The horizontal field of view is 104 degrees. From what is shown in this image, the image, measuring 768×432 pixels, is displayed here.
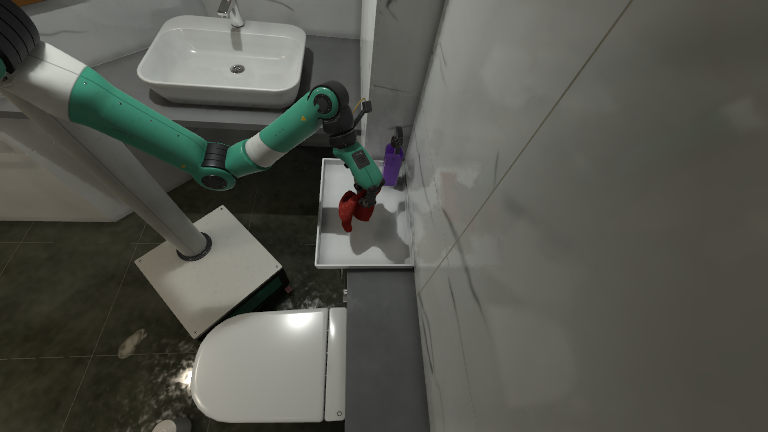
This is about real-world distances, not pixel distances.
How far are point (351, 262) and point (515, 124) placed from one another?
2.066 ft

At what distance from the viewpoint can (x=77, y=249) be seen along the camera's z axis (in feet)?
5.58

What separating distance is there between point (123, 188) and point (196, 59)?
70.7 cm

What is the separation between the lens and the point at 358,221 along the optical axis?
96.2 cm

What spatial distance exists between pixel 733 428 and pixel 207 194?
7.451 ft

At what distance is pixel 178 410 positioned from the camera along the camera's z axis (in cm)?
138.3

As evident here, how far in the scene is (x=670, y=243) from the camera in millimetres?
191

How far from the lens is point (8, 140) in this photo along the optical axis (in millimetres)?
1233

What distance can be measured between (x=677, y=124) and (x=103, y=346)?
2.14 meters

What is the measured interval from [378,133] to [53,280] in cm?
194.8

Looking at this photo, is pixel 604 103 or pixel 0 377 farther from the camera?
pixel 0 377

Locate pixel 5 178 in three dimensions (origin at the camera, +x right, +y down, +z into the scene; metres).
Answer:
(-1.794, -0.178, 1.429)

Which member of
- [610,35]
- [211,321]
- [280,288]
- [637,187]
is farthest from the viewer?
[280,288]

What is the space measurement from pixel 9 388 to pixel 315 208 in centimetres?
161.7

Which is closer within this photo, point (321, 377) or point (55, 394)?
point (321, 377)

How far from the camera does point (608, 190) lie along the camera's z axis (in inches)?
9.33

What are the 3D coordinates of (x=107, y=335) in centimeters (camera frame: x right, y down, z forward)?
(-137.8, 59.6, 150.3)

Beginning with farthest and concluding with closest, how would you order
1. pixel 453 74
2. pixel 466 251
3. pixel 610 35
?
pixel 453 74 → pixel 466 251 → pixel 610 35

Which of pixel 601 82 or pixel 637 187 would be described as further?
pixel 601 82

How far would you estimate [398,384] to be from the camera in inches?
29.27

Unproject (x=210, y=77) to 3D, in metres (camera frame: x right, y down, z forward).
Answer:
(-0.745, -0.594, 1.294)

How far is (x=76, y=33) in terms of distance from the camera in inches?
46.64

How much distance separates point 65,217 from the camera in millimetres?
1739
